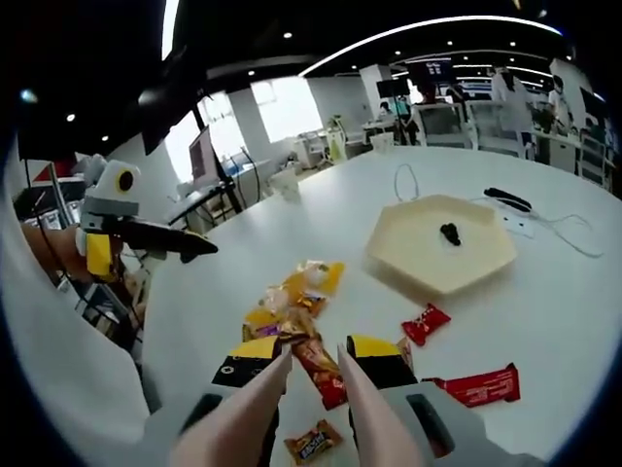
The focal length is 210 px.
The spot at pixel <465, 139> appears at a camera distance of 126.1 centimetres.
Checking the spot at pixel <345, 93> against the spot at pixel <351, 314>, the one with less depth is the spot at pixel <351, 314>.
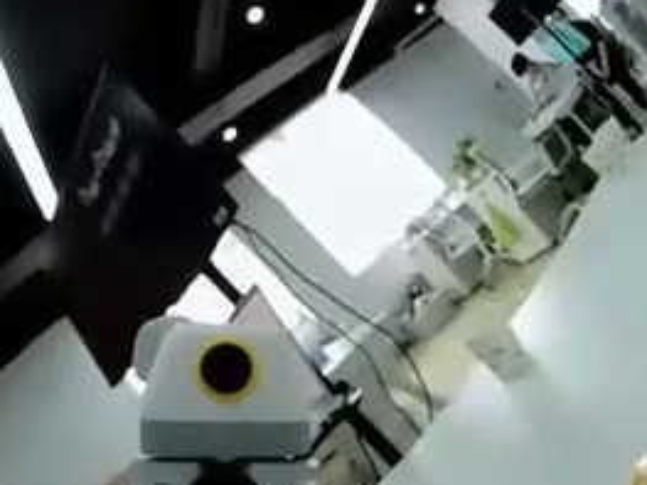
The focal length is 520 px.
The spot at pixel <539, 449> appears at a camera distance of 44.2 centimetres.
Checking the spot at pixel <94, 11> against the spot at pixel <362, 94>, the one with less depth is the spot at pixel <94, 11>.
